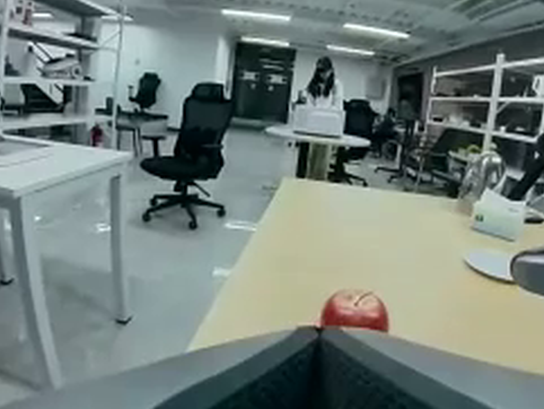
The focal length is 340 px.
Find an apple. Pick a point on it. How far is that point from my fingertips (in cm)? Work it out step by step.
Where the fingertips would meet: pixel (335, 329), depth ≈ 11.0 cm
Apple: pixel (353, 312), depth ≈ 34.9 cm
Forward = object depth - fingertip depth = 34.9 - 11.0 = 23.9 cm
Right of the fingertips ≈ 3.7 cm
Down from the fingertips ≈ 9.8 cm
Distance = √(forward² + right² + down²) = √(23.9² + 3.7² + 9.8²) = 26.1 cm
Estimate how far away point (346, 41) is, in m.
5.527
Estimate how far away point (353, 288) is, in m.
0.529
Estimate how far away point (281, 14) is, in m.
5.323
